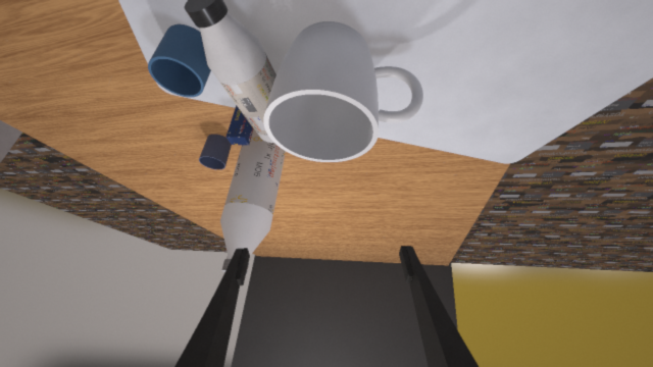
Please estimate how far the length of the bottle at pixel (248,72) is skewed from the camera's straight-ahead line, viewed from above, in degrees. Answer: 17
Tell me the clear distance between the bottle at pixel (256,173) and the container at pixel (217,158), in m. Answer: 0.026
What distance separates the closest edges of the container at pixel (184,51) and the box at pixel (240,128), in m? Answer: 0.059
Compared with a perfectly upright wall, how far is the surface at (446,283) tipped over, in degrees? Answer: 0
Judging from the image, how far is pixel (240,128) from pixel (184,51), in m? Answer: 0.104
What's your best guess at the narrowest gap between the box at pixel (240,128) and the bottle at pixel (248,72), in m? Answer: 0.006
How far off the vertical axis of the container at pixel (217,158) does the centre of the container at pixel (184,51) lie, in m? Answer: 0.174
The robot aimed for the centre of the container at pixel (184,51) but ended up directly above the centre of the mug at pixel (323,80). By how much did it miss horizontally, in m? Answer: 0.145
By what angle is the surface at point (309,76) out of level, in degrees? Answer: 89
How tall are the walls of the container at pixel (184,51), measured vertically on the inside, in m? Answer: 0.043
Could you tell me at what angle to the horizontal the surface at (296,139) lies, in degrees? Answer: 89
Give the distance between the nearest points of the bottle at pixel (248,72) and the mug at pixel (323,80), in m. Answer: 0.009
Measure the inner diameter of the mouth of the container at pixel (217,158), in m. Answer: 0.037
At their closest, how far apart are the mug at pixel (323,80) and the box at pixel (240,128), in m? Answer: 0.075
